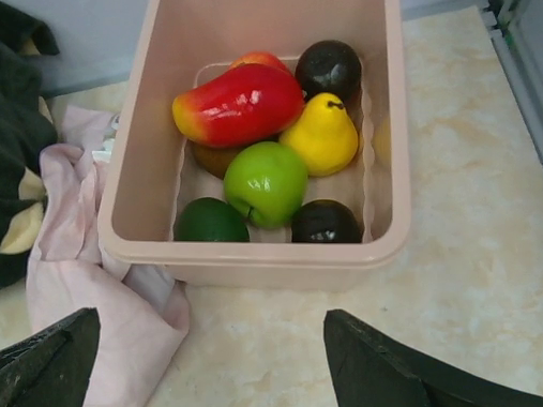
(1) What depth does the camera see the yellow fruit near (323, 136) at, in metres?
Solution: 0.380 metres
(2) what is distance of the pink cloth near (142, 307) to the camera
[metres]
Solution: 0.365 metres
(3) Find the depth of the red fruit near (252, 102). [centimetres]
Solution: 36.7 centimetres
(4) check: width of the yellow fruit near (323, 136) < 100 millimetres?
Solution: yes
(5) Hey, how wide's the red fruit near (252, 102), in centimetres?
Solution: 6.4 centimetres
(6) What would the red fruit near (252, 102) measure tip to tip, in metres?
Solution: 0.113 metres
